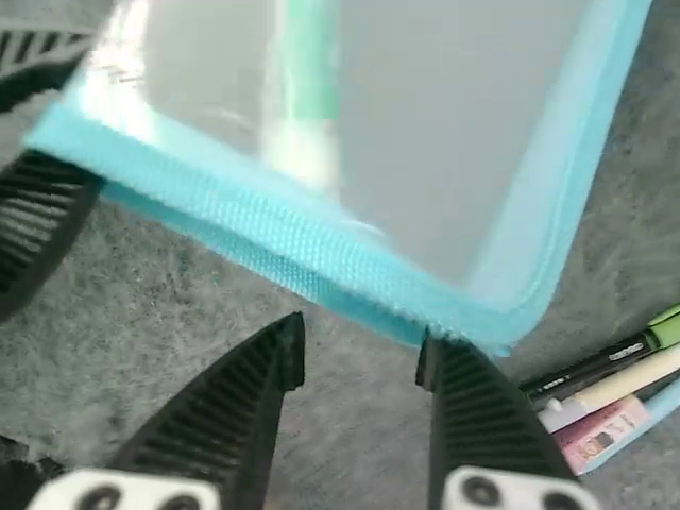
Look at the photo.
Operator: Please compute the straight-line distance between the surface at (x=445, y=476) and the surface at (x=466, y=386). I need it in metres.
Robot: Somewhere around 0.027 meters.
Operator: Please compute the straight-line distance between the surface at (x=20, y=196) and the surface at (x=372, y=422). I need it in metres.
Robot: Somewhere around 0.207 meters.
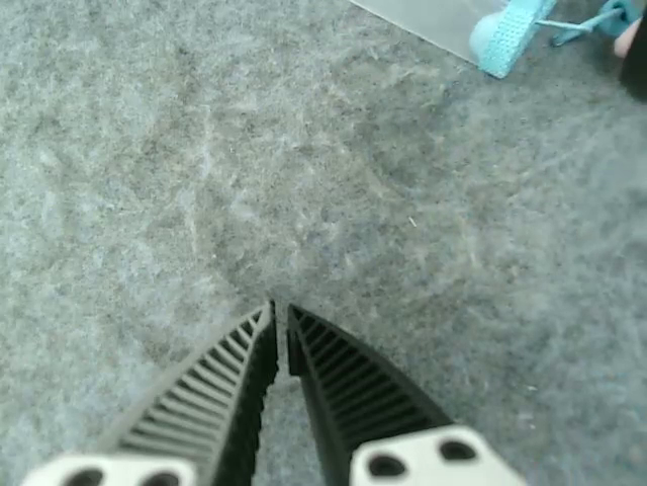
Operator: Please compute the straight-line distance between the surface at (x=320, y=205) and the surface at (x=117, y=467). I need it in metres.
Robot: Somewhere around 0.111 meters.
Operator: Please compute the straight-line distance between the surface at (x=318, y=313) and the surface at (x=378, y=181). I need it in metres.
Robot: Somewhere around 0.052 meters.
